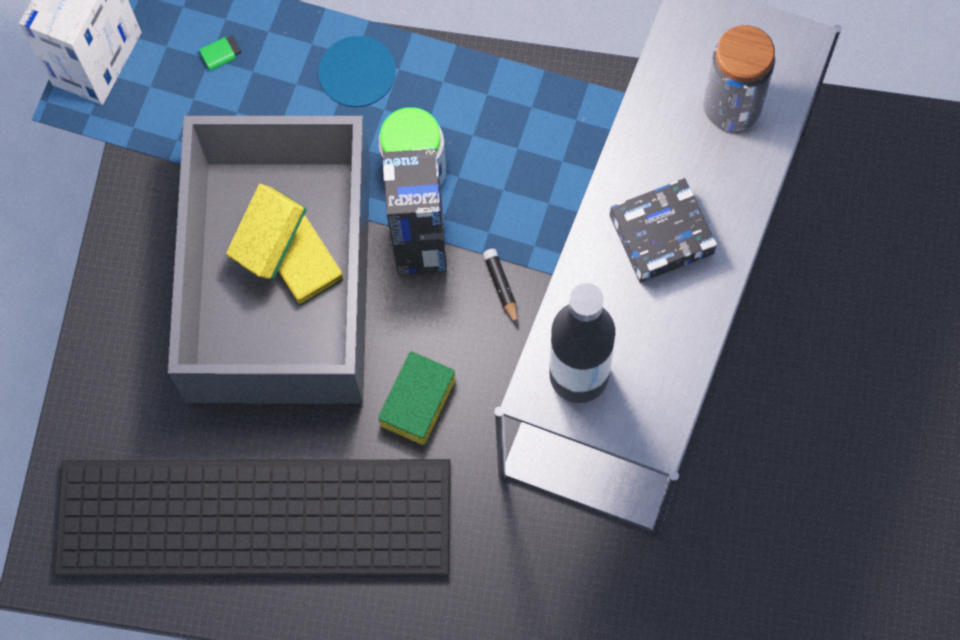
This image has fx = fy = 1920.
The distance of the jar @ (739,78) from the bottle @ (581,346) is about 0.32 m.
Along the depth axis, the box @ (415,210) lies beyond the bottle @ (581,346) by 0.30 m.
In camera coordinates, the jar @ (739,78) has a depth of 1.84 m.
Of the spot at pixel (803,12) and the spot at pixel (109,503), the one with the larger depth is the spot at pixel (803,12).
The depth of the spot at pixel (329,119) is 2.14 m.
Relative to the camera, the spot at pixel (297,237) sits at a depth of 2.20 m.
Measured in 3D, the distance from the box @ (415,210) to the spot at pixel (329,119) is 0.18 m.
